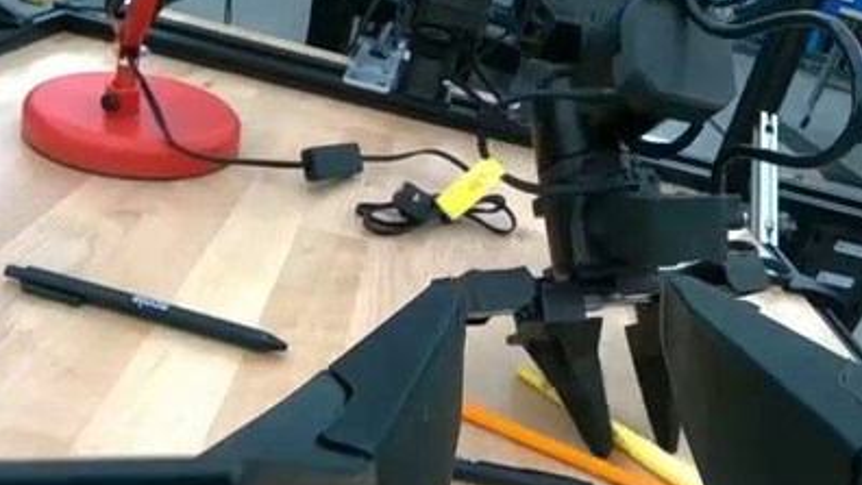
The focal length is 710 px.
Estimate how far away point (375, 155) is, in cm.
62.3
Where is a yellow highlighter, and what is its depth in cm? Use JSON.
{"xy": [662, 464], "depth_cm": 35.5}
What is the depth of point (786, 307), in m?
0.590
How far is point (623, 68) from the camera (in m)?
0.328
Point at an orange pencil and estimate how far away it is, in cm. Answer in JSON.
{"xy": [604, 470], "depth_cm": 34.6}
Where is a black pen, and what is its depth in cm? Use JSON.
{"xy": [46, 285], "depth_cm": 35.7}
